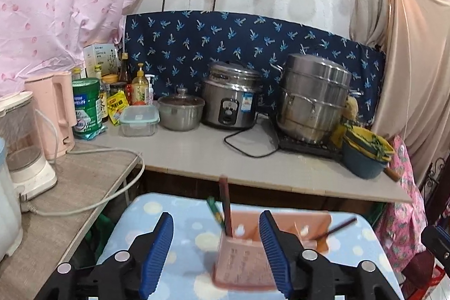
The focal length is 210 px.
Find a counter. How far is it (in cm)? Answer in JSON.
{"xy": [214, 151], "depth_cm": 68.9}
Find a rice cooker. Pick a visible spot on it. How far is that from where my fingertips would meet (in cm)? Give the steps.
Where the fingertips would meet: at (214, 215), depth ~ 13.1 cm
Rice cooker: at (231, 100), depth ~ 76.7 cm
Forward = object depth - fingertip depth = 76.7 - 13.1 = 63.6 cm
Right of the fingertips ~ 6.2 cm
Down from the fingertips ~ -26.4 cm
Straight-line distance = sqrt(forward**2 + right**2 + down**2) = sqrt(63.6**2 + 6.2**2 + (-26.4)**2) = 69.1 cm
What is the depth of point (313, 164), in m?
0.701
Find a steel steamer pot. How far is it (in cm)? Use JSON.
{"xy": [312, 100], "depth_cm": 64.3}
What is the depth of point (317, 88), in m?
0.623
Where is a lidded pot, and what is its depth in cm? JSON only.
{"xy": [180, 112], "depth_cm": 75.5}
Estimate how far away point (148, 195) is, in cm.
52.1
